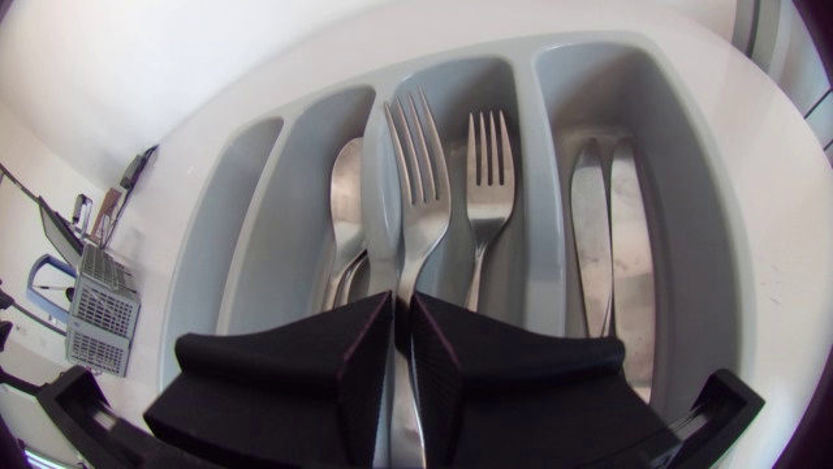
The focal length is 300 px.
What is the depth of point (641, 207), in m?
0.101
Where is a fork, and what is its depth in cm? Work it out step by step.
Location: (490, 167)
Endpoints: (467, 210), (512, 211)
Span in pixels = √((512 - 467)² + (211 - 210)²) = 45 px
Physical span ≈ 2.0 cm
Depth = focal length · physical span / span in pixels = 300 · 2.0 / 45 = 13.3 cm
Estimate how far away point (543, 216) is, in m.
0.089
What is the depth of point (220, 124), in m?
0.433
